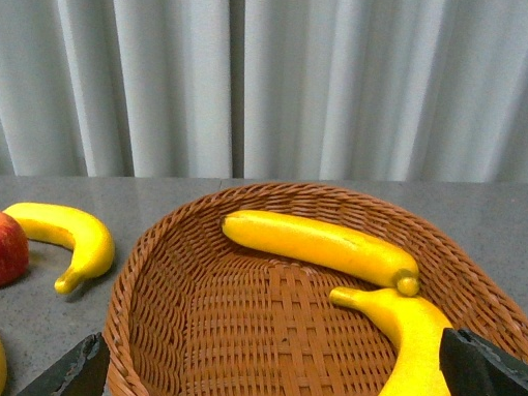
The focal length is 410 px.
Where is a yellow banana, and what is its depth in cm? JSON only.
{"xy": [346, 249], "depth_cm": 35.4}
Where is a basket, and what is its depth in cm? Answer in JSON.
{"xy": [244, 378], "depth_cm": 27.6}
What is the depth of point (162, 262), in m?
0.338
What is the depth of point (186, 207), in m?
0.383
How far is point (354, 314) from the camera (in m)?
0.334
